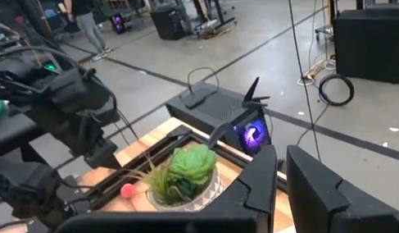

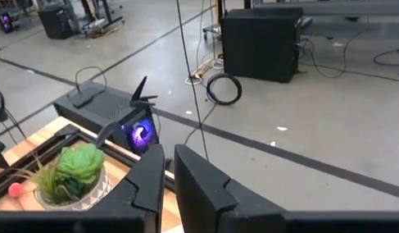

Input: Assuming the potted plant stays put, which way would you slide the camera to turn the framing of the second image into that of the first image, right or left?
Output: left
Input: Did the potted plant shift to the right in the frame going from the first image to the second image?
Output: no
